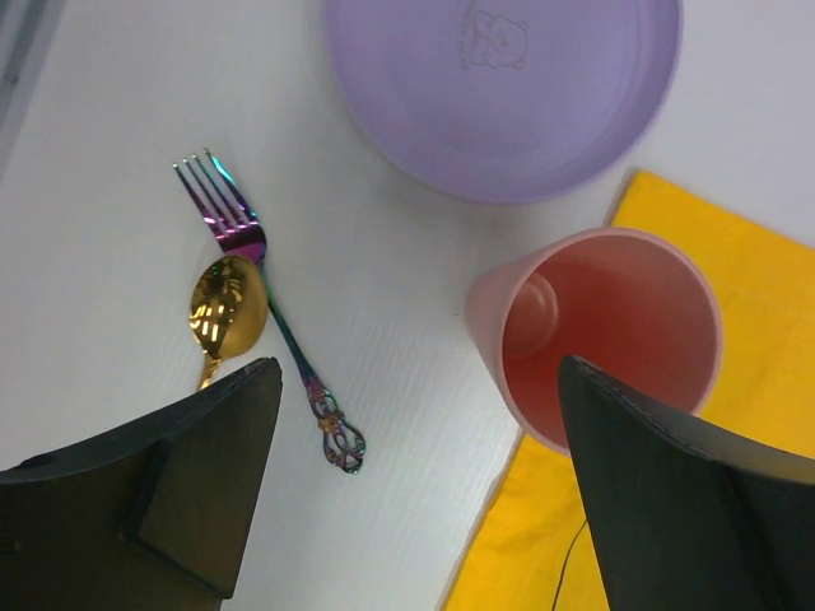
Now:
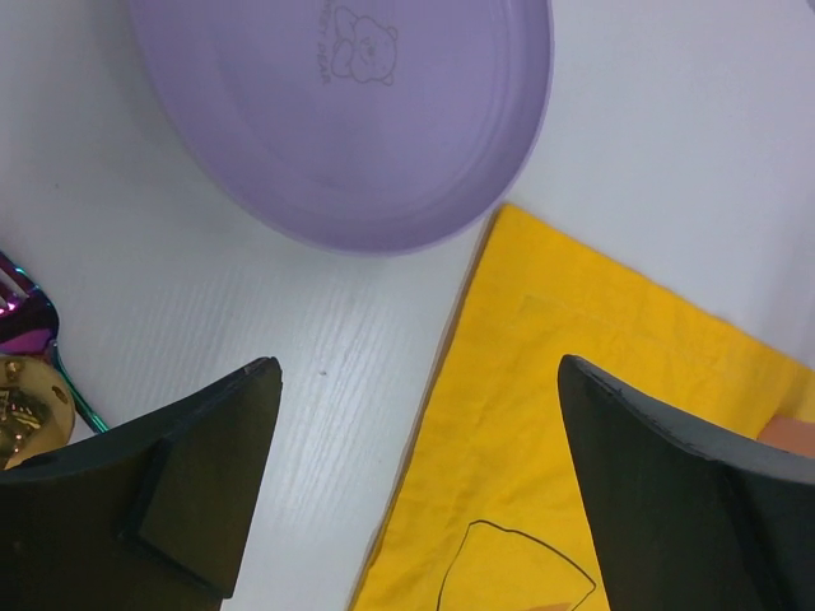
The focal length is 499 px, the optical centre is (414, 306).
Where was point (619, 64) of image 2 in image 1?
[783, 25]
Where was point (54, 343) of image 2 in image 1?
[263, 260]
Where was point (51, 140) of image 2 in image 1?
[274, 122]
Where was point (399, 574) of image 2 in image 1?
[518, 526]
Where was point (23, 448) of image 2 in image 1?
[234, 319]
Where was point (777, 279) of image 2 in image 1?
out of view
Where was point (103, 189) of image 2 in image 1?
[301, 154]
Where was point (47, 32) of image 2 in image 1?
[280, 54]
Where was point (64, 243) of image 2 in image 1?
[275, 191]
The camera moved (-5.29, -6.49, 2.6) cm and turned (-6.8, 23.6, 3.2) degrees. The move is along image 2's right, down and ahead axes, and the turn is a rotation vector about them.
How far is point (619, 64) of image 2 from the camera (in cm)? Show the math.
Match in image 1: (783, 25)
Lens distortion: small
Without the rotation = (783, 25) rotated by (6.8, -23.6, -3.2) degrees = (527, -12)
Parallax in x = 527 - 619 = -92 px
Pixels from centre = 527 - 414 = 113 px
Depth = (focal length * move right - pixels from centre * move ahead) / parallax = (499 * (-5.29) - 113 * 2.6) / (-92) = (-2639.71 - 293.8) / (-92) = -2933.51 / (-92) = 31.9 cm
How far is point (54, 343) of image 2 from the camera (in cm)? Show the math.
Match in image 1: (263, 260)
Lens distortion: small
Without the rotation = (263, 260) rotated by (6.8, -23.6, -3.2) degrees = (-23, 196)
Parallax in y = 196 - 343 = -147 px
Pixels from centre = 196 - 306 = -110 px
Depth = (focal length * move down - pixels from centre * move ahead) / parallax = (499 * (-6.49) - (-110) * 2.6) / (-147) = (-3238.51 - (-286)) / (-147) = -2952.51 / (-147) = 20.1 cm
